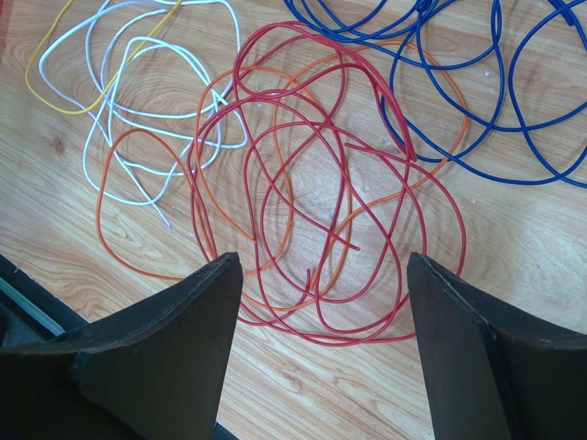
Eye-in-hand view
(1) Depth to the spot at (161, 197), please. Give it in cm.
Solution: Approximately 28.0 cm
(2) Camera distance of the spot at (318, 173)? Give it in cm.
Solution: Approximately 22.6 cm
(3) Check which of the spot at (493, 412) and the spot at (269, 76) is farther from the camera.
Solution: The spot at (269, 76)
